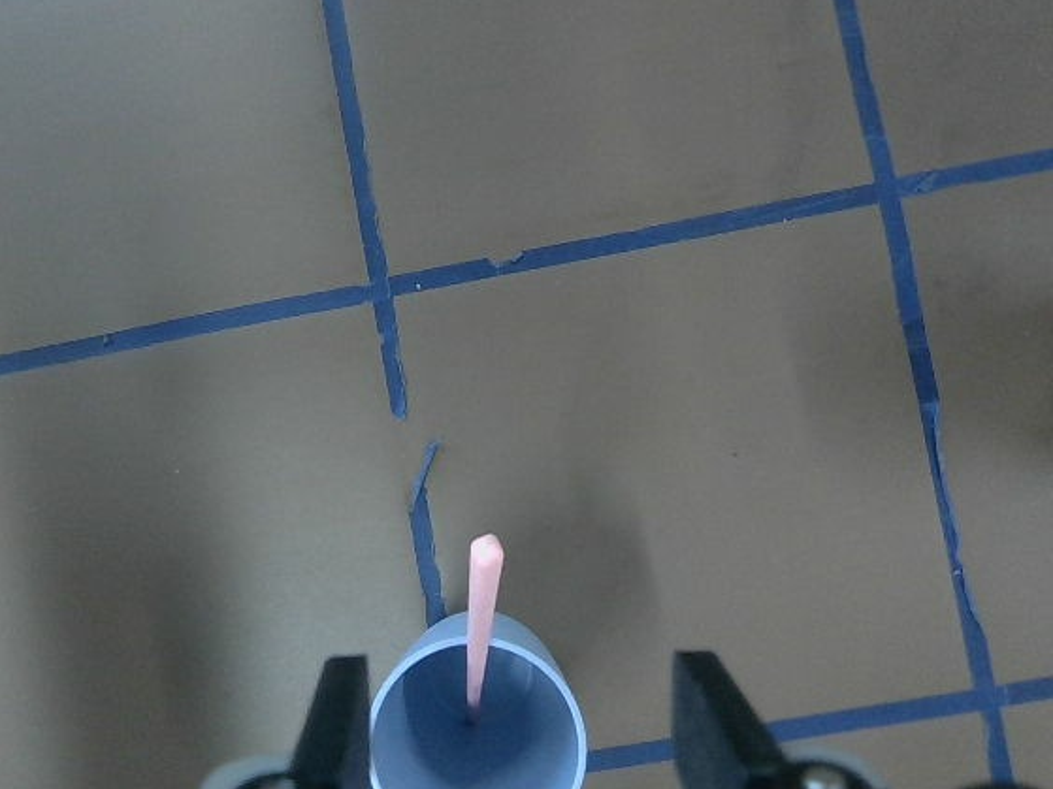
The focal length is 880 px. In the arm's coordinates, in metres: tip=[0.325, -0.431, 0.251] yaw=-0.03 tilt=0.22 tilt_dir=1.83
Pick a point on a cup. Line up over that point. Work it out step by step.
Cup: pixel (502, 772)
Going straight down, the gripper lands at: (518, 559)
Gap right in the image ≈ -0.009 m
Gap up in the image ≈ -0.084 m
Image right, in the arm's axes = (cos(yaw), sin(yaw)) = (cos(-0.03), sin(-0.03)) = (1.000, -0.030)
Image up, in the arm's axes = (-sin(yaw), cos(yaw)) = (0.030, 1.000)
Move = gap right × image right + gap up × image up = -0.009 × (1.000, -0.030) + (-0.084) × (0.030, 1.000) = (-0.012, -0.084) m
Target = tip + move = (0.325, -0.431) + (-0.012, -0.084) = (0.313, -0.515) m
Distance to move = √((-0.012)² + (-0.084)²) = 0.085 m
Lined up before moving (within 0.02 m)? 0.085 ≥ 0.02, so no
